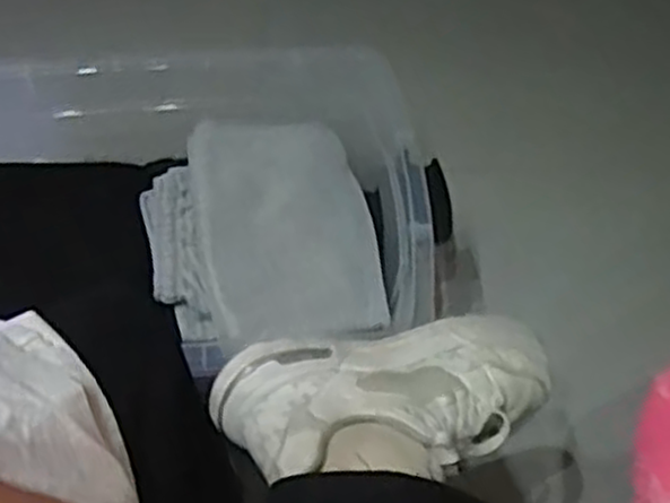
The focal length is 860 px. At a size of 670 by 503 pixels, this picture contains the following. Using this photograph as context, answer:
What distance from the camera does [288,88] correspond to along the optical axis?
114.3cm

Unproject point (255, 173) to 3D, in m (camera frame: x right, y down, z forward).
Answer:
(-0.096, -0.092, 1.009)

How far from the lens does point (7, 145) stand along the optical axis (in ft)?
3.677

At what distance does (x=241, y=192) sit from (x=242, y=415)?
43.4cm

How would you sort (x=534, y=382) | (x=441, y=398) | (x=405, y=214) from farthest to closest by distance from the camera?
(x=405, y=214) → (x=534, y=382) → (x=441, y=398)

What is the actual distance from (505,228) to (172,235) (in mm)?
564

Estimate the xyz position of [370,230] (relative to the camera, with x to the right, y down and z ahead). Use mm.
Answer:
(36, -25, 993)

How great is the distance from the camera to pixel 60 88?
104.5 centimetres

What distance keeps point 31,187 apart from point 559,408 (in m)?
0.733

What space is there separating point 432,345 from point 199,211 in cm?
40.6

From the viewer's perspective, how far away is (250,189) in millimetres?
1000

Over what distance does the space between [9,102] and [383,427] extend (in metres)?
0.719

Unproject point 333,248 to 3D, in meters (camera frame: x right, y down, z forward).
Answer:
(-0.005, -0.004, 0.970)

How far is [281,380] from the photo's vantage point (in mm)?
609

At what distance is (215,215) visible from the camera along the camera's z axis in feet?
3.228

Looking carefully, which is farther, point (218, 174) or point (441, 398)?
point (218, 174)

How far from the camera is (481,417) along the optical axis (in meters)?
0.645

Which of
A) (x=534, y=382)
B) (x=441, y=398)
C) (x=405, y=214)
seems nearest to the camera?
(x=441, y=398)

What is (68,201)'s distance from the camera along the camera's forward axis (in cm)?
100.5

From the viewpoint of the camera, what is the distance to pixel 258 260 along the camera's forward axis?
963mm

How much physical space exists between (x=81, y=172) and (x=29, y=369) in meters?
0.525
